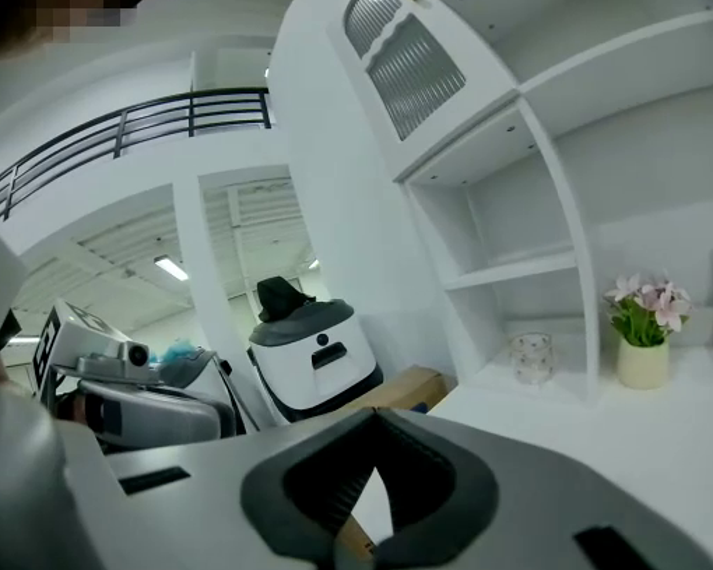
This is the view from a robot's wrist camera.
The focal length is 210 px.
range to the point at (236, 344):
137.9 cm
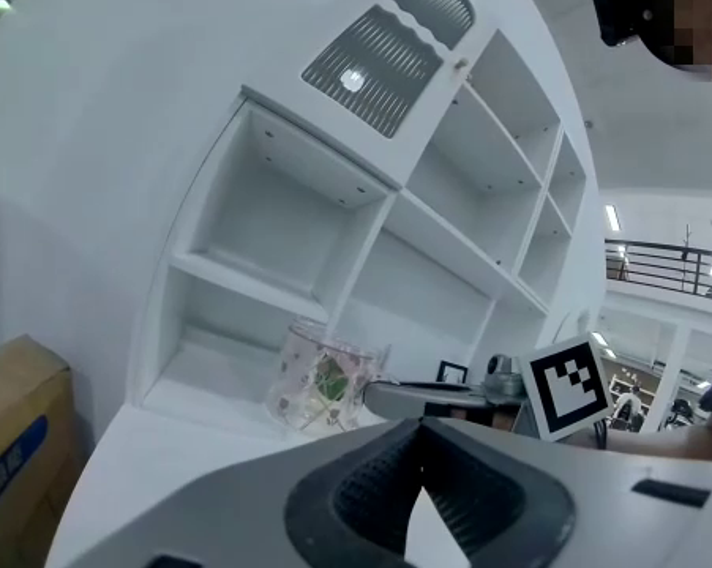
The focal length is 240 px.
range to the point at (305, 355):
18.0 cm
